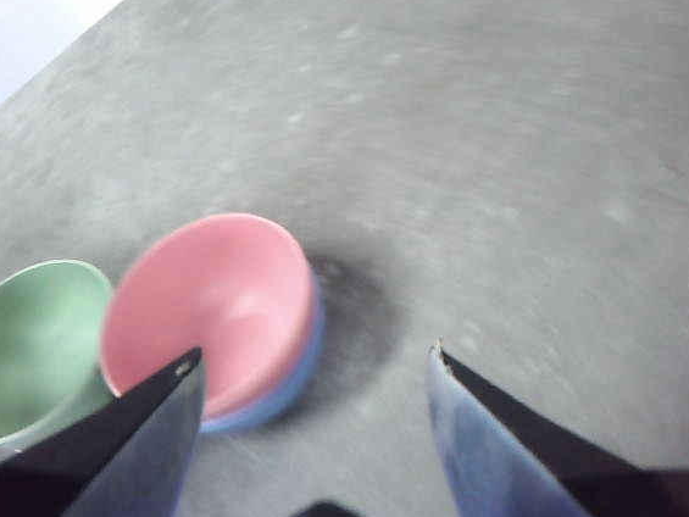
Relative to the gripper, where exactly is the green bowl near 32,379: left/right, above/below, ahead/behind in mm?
246 mm left, 201 mm down, 292 mm forward

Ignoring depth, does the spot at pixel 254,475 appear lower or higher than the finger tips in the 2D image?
lower

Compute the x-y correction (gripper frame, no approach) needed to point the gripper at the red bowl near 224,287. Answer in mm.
72 mm left, 109 mm down

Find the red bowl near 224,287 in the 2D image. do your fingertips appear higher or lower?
lower

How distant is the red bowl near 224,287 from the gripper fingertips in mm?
~311 mm

